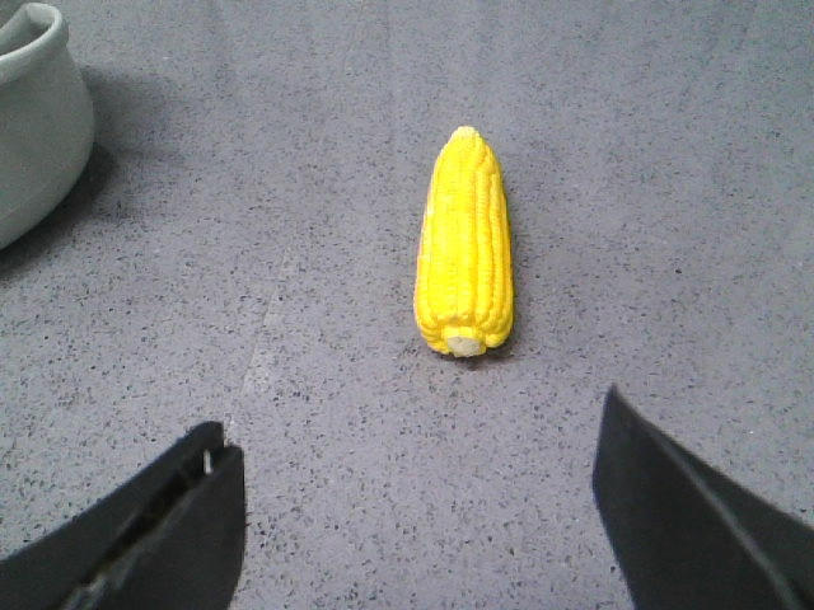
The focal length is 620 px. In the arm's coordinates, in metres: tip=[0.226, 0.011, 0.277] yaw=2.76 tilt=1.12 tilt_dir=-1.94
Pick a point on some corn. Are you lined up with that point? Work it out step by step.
Corn: at (464, 295)
Where the gripper would land if it went straight down: below the picture
Error right in the picture ≈ 0.022 m
Error up in the picture ≈ 0.152 m
Picture right, in the arm's axes = (cos(yaw), sin(yaw)) = (cos(2.76), sin(2.76)) = (-0.928, 0.372)
Picture up, in the arm's axes = (-sin(yaw), cos(yaw)) = (-0.372, -0.928)
Move = error right * picture right + error up * picture up = 0.022 * (-0.928, 0.372) + 0.152 * (-0.372, -0.928) = (-0.077, -0.133) m
Target = tip + move = (0.226, 0.011) + (-0.077, -0.133) = (0.149, -0.122) m
Length of the move = sqrt((-0.077)^2 + (-0.133)^2) = 0.154 m
Lined up (within 0.02 m)? 0.154 >= 0.02, so no
